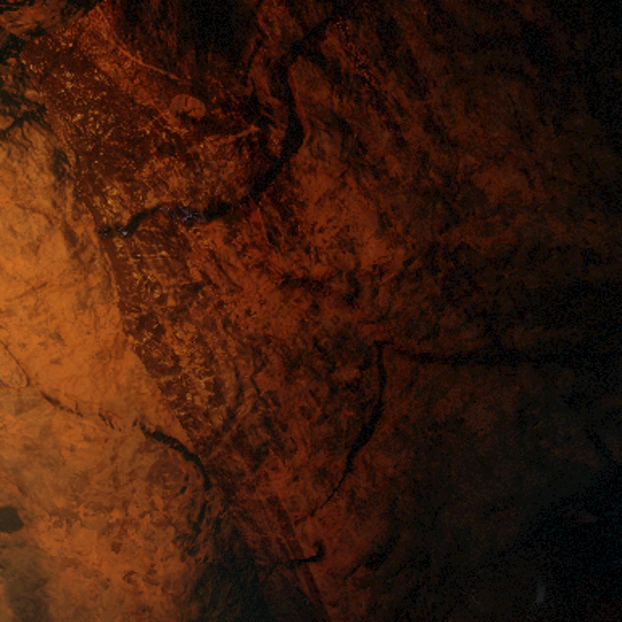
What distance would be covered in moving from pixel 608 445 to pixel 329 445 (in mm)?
2260

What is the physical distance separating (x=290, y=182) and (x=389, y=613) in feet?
9.49

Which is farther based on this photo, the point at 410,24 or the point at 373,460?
the point at 373,460

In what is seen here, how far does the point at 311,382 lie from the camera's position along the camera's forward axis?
3.54m

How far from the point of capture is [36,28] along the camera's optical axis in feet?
8.85

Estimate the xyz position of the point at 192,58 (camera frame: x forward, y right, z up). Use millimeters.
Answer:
(2858, -646, 1372)

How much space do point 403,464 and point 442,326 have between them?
1.03m

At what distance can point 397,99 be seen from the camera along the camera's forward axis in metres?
3.13

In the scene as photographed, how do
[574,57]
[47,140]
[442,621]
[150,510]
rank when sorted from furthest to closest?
[150,510], [442,621], [47,140], [574,57]

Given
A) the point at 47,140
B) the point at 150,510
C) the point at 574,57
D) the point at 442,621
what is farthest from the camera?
the point at 150,510

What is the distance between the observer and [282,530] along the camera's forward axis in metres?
3.60

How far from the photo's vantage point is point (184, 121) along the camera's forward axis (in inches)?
119

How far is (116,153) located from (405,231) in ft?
6.03

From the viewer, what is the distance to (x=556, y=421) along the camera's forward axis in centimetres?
384

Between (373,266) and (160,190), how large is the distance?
142 cm

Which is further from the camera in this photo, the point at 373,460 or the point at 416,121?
the point at 373,460

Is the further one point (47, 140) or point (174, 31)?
point (47, 140)

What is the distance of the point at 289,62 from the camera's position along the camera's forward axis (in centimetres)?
308

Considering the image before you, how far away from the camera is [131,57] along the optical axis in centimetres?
271

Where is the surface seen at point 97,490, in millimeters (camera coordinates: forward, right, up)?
(3829, -1606, -1353)

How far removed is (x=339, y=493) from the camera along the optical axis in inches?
140

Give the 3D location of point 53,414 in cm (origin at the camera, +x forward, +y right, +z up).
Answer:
(376, -189, -77)

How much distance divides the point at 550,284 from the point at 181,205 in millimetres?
2429
